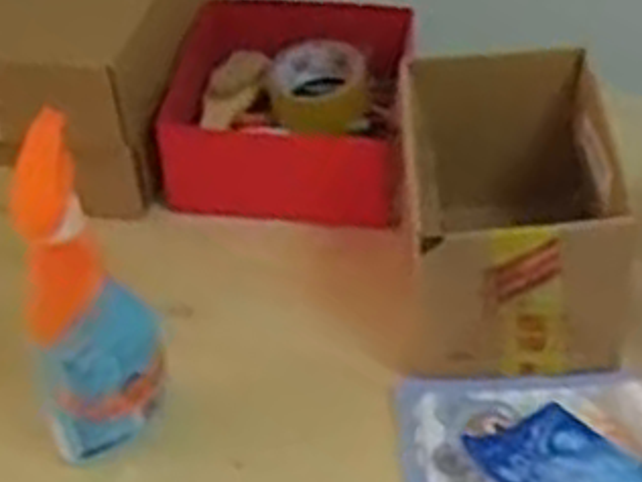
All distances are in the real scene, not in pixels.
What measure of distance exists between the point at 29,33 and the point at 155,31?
309 mm

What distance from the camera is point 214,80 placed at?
129.6 cm

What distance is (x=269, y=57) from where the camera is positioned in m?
1.315

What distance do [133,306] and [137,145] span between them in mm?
294

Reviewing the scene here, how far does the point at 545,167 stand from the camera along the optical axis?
118.4cm

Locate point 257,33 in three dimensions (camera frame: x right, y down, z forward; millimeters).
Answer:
(-60, -194, 1306)

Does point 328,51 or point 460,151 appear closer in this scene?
point 460,151

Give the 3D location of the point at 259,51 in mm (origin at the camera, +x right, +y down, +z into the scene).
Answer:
(-58, -178, 1313)

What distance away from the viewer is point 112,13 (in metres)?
1.615

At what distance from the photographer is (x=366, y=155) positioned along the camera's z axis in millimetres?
1238

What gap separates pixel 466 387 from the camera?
1.047 metres

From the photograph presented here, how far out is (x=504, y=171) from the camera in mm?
1177

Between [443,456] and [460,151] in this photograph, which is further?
[460,151]

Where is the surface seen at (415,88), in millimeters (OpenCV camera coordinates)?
(75, -121, 1113)

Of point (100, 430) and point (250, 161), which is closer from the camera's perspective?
point (100, 430)

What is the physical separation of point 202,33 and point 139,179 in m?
0.152

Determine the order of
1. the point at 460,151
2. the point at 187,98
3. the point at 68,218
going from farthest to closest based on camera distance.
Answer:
the point at 187,98 > the point at 460,151 > the point at 68,218

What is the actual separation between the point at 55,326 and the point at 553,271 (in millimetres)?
352

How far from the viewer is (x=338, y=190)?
1.256 m

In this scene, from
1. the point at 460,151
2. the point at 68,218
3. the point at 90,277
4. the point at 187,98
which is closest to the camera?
the point at 68,218

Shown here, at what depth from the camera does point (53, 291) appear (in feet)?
3.125

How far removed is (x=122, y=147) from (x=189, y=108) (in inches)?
3.72

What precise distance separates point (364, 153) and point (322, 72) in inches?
4.58
